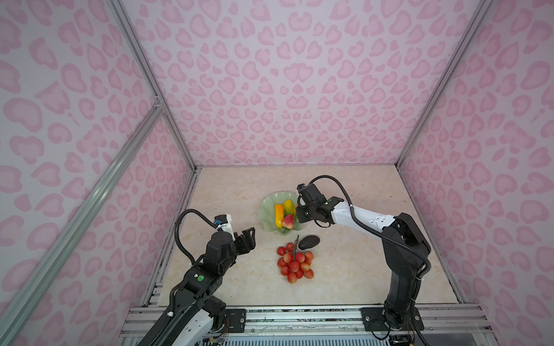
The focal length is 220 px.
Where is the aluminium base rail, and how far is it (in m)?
(271, 322), 0.758 m
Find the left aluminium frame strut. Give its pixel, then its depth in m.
(156, 109), 0.909 m
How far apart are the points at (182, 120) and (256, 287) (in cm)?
83.3
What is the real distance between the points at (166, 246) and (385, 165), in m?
1.22
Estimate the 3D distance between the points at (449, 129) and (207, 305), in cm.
113.1
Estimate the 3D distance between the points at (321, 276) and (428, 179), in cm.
69.7
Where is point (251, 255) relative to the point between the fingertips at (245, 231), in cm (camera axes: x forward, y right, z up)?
11.0, 0.6, -12.4
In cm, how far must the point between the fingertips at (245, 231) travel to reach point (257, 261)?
17.4
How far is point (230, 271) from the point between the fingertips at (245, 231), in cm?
19.6
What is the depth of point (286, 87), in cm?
94.1
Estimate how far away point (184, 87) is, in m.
0.92
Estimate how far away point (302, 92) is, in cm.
95.5
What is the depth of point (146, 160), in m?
0.88
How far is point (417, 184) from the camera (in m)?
1.12
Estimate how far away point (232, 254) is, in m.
0.61
